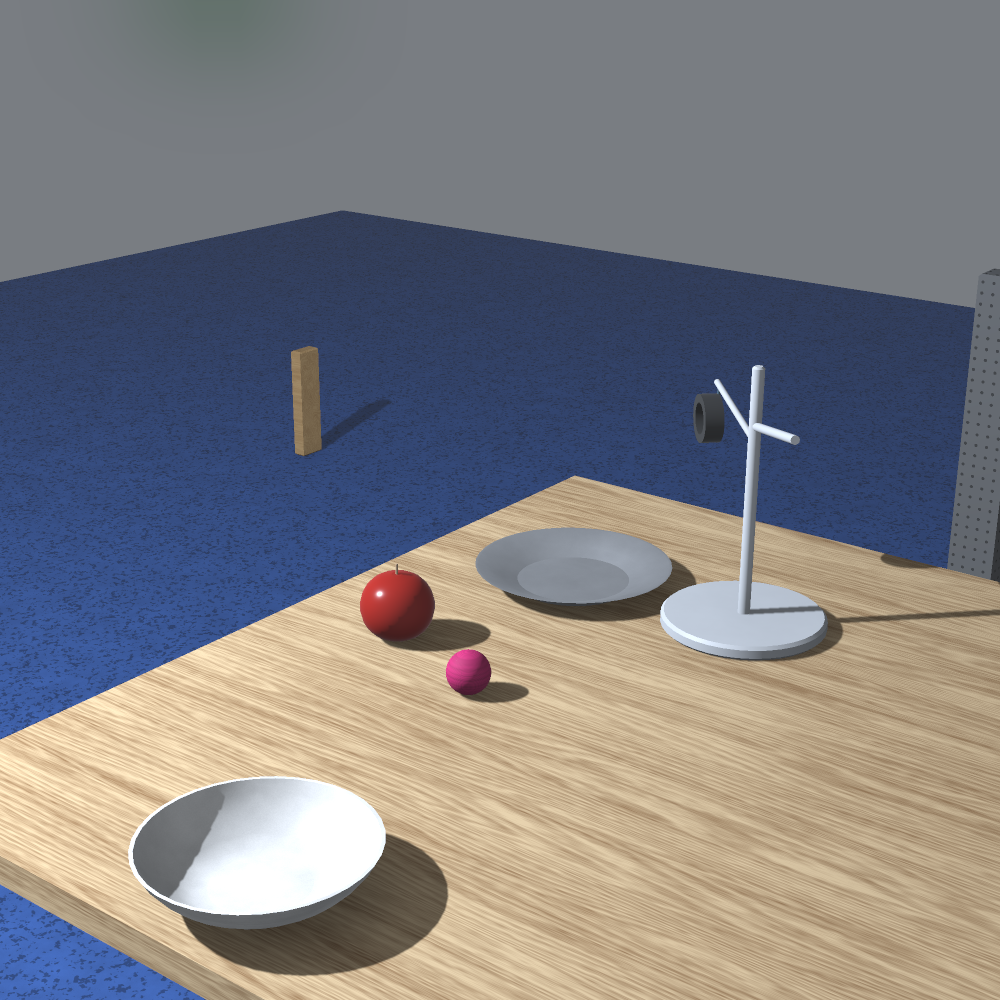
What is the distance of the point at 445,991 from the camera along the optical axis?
1.047m

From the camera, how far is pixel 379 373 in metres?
5.085

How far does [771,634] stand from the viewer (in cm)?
152.0

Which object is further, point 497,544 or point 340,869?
point 497,544

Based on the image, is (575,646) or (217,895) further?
(575,646)

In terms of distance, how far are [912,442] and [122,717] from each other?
3419 mm

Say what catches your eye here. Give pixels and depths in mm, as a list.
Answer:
- ball (468, 672): 1410 mm
- bowl (257, 851): 1190 mm

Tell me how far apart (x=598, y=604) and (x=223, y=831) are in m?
0.533

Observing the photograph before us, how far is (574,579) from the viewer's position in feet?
5.460

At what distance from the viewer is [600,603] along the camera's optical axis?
1.613 m

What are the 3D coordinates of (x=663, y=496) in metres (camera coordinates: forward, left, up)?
(4.062, -0.405, 0.009)

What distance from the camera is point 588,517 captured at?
184.1 centimetres

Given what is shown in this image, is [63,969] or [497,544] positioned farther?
[63,969]

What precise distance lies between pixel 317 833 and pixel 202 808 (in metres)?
0.086

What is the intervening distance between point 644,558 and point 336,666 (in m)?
0.374

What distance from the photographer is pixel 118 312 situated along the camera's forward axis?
19.037 ft

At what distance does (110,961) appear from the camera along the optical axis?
2290 millimetres

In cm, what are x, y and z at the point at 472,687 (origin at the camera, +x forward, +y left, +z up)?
(141.4, 2.4, -16.2)
